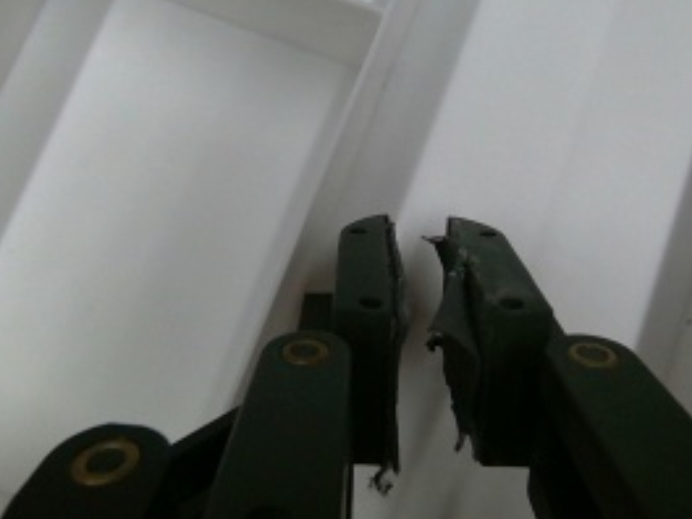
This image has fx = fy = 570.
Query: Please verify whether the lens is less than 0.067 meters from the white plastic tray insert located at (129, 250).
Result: no
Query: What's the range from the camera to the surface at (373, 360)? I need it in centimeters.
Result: 8 centimeters
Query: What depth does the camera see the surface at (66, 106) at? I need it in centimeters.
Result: 16 centimeters
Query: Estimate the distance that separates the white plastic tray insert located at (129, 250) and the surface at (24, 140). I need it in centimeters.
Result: 4 centimeters
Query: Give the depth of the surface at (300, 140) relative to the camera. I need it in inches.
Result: 6 inches
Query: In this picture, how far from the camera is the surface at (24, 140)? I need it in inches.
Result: 6 inches
